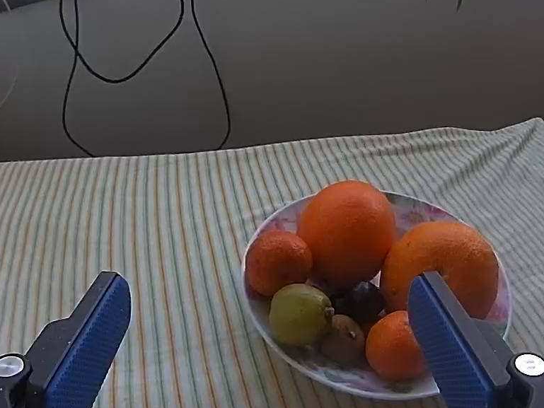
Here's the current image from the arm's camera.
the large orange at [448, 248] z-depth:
23 cm
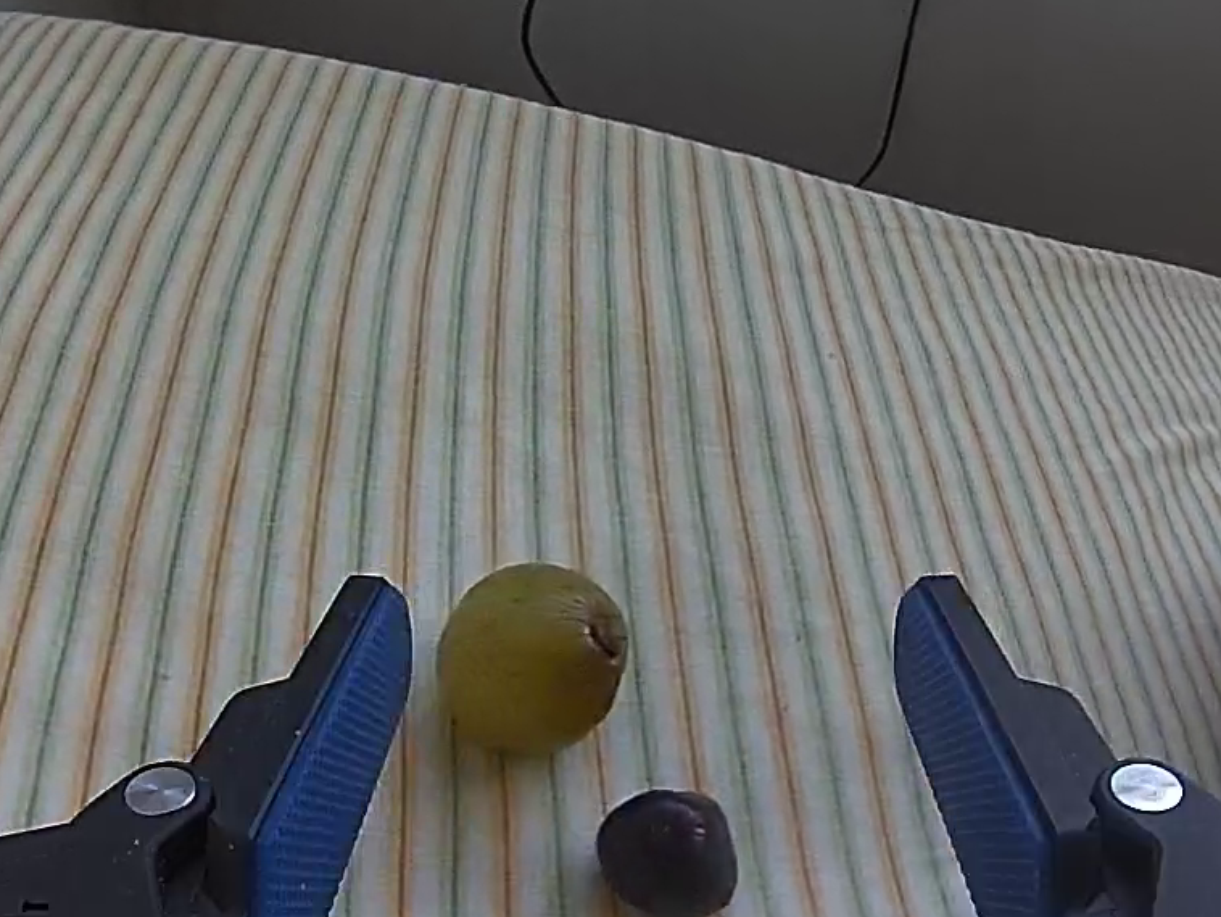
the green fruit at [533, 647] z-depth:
16 cm
